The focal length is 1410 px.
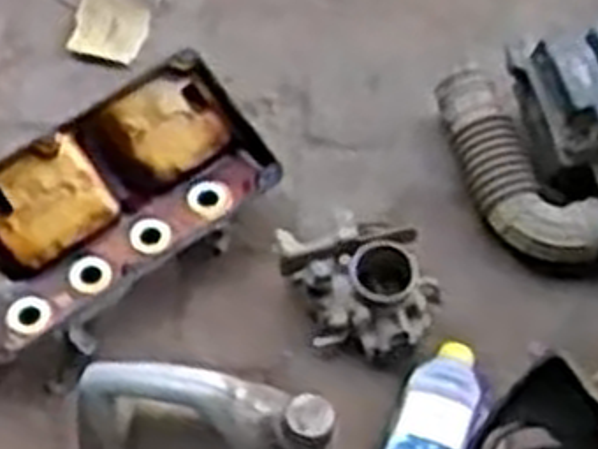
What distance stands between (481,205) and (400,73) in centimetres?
18.8

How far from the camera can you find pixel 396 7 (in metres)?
1.76

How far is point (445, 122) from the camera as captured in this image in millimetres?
1653

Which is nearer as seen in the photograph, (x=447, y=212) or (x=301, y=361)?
(x=301, y=361)

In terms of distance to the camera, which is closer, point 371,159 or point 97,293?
point 97,293

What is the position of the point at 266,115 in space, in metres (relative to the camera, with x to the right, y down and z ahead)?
(-0.040, -0.131, 1.697)

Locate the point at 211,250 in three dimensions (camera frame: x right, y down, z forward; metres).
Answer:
(-0.096, 0.029, 1.544)

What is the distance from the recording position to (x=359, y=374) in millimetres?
1470

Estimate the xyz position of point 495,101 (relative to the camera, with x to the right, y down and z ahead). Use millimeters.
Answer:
(222, -140, 1623)

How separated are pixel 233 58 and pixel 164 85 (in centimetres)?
14.4

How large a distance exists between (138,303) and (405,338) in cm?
28.5

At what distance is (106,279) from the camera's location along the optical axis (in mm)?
1487

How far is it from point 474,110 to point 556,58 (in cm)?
13.3

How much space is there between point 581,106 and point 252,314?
0.41 m

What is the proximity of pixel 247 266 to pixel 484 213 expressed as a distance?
27.4cm

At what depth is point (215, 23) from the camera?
1.74 m

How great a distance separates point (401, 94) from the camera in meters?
1.67

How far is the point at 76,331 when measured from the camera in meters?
1.47

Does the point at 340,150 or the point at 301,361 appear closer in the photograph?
the point at 301,361

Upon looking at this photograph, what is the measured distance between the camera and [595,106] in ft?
5.00

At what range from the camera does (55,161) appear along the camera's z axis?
1.51 meters
